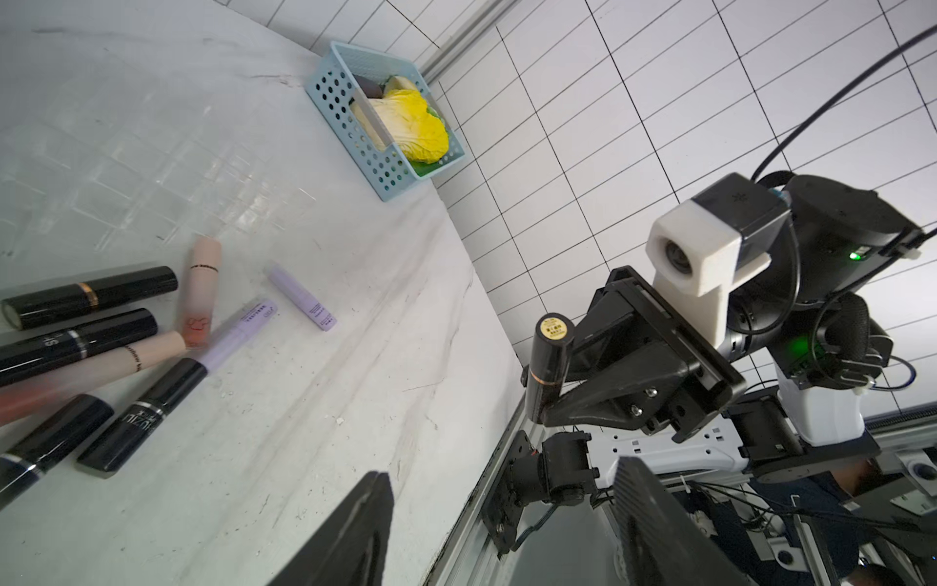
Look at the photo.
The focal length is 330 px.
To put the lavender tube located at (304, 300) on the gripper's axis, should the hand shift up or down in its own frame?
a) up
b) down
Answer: b)
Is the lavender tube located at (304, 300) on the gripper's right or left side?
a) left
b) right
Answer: a)
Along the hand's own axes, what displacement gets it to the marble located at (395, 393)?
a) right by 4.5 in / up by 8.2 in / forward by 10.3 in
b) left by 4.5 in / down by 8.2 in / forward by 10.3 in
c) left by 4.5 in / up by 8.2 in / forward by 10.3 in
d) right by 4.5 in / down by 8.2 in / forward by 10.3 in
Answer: b)
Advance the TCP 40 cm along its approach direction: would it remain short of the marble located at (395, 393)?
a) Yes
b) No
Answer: b)
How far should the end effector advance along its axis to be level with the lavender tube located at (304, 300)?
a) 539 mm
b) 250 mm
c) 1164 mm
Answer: b)
